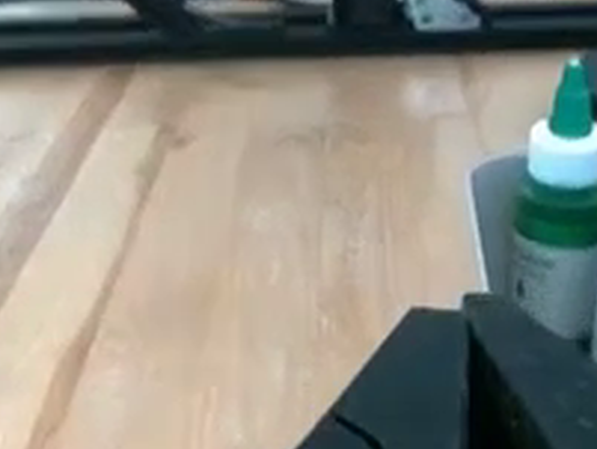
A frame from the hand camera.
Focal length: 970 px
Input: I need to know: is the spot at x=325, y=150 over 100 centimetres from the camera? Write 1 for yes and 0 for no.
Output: 0
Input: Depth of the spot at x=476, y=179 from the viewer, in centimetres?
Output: About 35.1 centimetres
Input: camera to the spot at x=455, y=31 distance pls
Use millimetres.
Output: About 704 millimetres
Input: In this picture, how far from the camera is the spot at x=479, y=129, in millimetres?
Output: About 583 millimetres
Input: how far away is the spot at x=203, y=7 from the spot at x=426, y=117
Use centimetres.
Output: About 25.1 centimetres
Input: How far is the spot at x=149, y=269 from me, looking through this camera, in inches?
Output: About 18.1 inches
